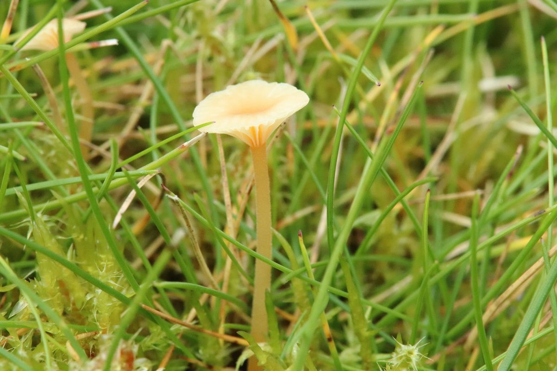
1. Of the spot at <239, 166> and the spot at <96, 308>, which lies nearer to the camera? Use a full sentence.
In the depth comparison of the spot at <239, 166> and the spot at <96, 308>, the closer one is the spot at <96, 308>.
2. How far is the mushroom located at <253, 129> from the spot at <239, 166> in inches? Use a full sentence.
A string stretched from the mushroom located at <253, 129> to the spot at <239, 166> would measure 1 inch.
3. I need to know which of the spot at <383, 247> and the spot at <71, 297> is farther from the camera. Use a full sentence.
When the spot at <383, 247> and the spot at <71, 297> are compared by camera distance, the farther is the spot at <383, 247>.
4. What depth would a depth sensor at the camera report for the mushroom located at <253, 129> in inches? Use a full sentence.
The depth at the mushroom located at <253, 129> is 3 inches.
